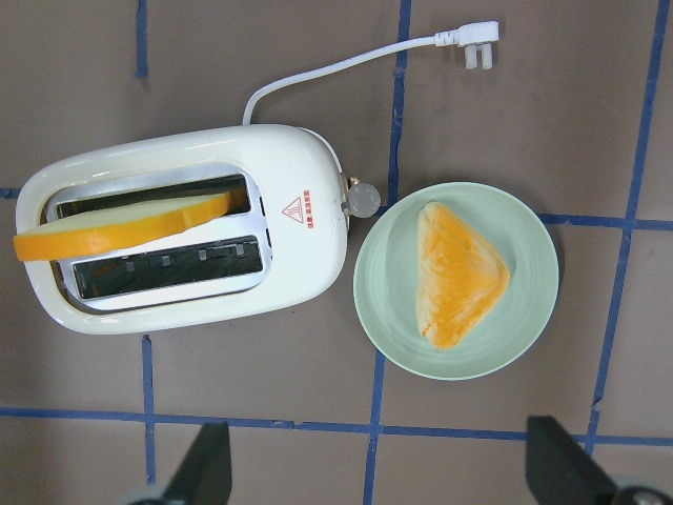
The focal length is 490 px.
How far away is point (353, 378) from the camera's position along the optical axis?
20.41 inches

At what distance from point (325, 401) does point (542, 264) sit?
0.265 meters

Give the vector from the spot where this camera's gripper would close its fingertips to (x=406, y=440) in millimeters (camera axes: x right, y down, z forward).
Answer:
(59, 149, 374)

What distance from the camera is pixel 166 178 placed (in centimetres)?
32.3

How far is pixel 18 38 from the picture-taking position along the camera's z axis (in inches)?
17.71

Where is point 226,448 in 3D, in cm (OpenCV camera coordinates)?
(-3.4, 5.8, 14.1)

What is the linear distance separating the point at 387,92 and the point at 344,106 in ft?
0.141

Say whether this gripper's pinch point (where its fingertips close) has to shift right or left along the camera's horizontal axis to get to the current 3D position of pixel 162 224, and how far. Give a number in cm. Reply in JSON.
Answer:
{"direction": "left", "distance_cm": 10.9}

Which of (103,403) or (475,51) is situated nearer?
(475,51)

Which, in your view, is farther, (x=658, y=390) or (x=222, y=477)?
(x=658, y=390)

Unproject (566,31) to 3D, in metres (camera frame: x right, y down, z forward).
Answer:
(0.208, -0.203, 0.450)

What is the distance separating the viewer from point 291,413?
52.7 centimetres

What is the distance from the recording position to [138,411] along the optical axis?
527mm

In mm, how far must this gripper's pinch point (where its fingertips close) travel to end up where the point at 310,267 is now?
181

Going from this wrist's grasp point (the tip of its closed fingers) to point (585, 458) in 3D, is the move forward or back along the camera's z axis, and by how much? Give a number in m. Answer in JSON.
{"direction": "back", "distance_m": 0.041}

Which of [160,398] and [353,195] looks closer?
[353,195]

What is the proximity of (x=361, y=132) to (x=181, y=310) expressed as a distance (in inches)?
9.49

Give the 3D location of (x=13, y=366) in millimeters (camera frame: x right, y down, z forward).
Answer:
(-352, 125, 517)

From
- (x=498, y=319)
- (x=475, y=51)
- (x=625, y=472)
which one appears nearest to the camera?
(x=475, y=51)

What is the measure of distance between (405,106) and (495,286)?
191 millimetres

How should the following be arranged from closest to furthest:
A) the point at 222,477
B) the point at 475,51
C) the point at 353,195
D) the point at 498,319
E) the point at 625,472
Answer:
the point at 222,477
the point at 353,195
the point at 475,51
the point at 498,319
the point at 625,472

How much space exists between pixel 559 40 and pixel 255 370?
44.3 cm

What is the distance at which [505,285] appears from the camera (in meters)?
0.468

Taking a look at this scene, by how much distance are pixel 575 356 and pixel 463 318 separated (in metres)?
0.147

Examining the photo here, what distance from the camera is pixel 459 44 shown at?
43.9 centimetres

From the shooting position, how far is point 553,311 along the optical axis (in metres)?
0.504

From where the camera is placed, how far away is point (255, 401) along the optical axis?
524mm
